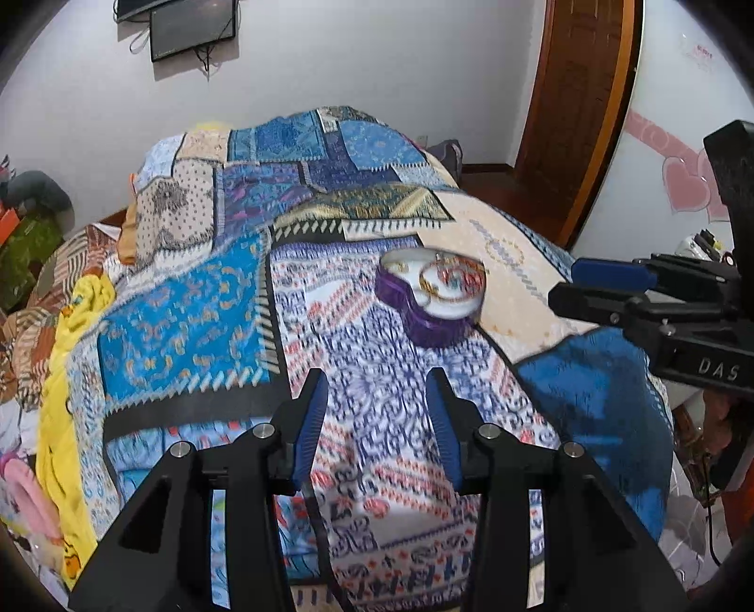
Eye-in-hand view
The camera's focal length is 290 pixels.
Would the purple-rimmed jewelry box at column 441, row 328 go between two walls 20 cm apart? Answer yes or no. yes
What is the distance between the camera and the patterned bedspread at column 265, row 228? 32 cm
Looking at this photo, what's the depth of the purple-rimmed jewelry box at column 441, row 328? 21 cm
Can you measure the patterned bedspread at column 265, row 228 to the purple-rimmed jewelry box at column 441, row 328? 24 cm
